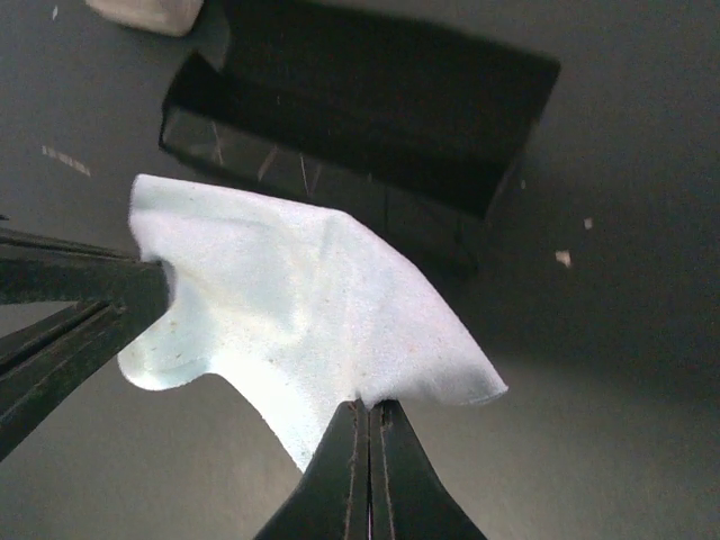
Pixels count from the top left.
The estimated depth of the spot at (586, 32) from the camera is 0.197 m.
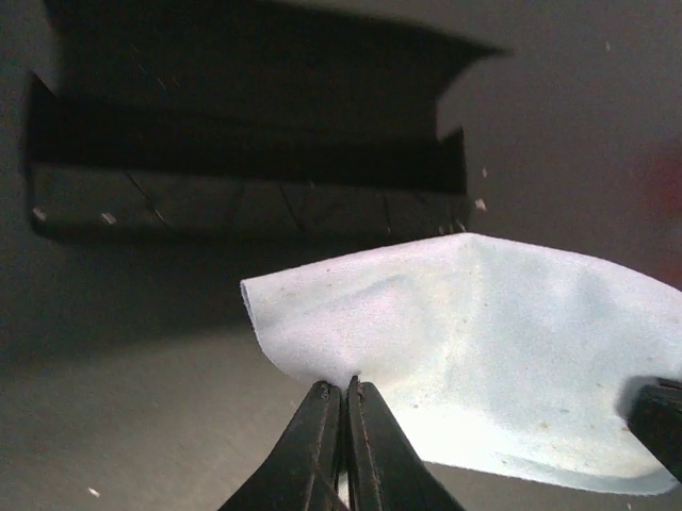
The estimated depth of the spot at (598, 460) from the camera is 0.118 m.
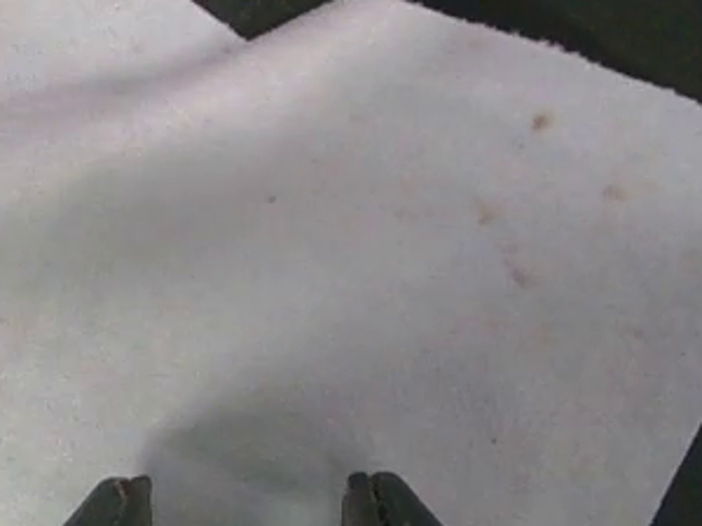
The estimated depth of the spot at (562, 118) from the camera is 0.095 m.
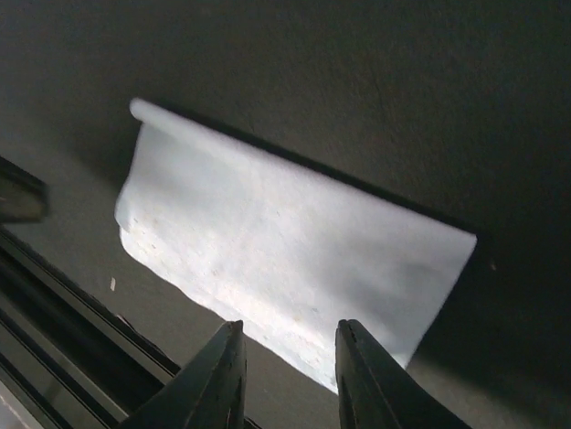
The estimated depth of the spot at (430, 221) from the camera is 0.108 m.
